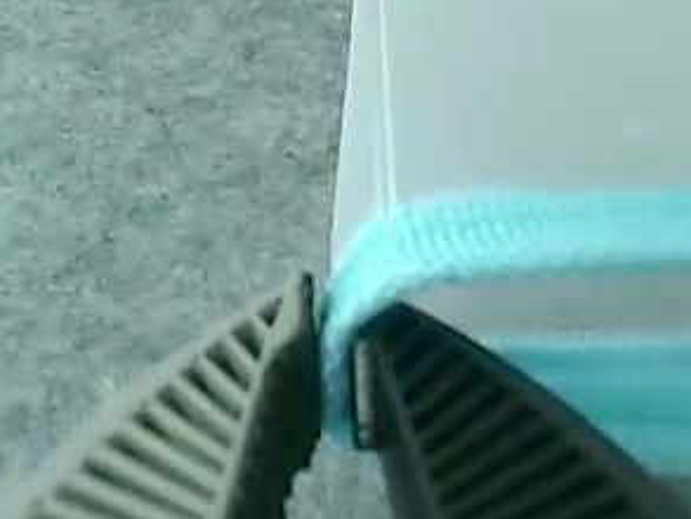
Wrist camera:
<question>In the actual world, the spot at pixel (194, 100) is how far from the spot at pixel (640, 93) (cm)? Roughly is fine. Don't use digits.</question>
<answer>Ten centimetres.</answer>
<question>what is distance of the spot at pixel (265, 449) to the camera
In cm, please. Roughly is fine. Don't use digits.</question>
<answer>Eleven centimetres.</answer>
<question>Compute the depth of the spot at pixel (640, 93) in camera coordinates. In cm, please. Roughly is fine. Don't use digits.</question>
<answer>Twenty centimetres.</answer>
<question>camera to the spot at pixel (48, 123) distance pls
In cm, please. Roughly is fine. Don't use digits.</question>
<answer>Twenty-three centimetres.</answer>
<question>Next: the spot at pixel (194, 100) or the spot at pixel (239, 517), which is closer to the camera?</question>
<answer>The spot at pixel (239, 517).</answer>
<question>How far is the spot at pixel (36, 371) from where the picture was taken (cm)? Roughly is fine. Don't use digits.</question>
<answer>Twenty-one centimetres.</answer>
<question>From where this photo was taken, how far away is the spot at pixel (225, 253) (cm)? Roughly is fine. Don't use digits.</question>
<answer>Twenty-two centimetres.</answer>
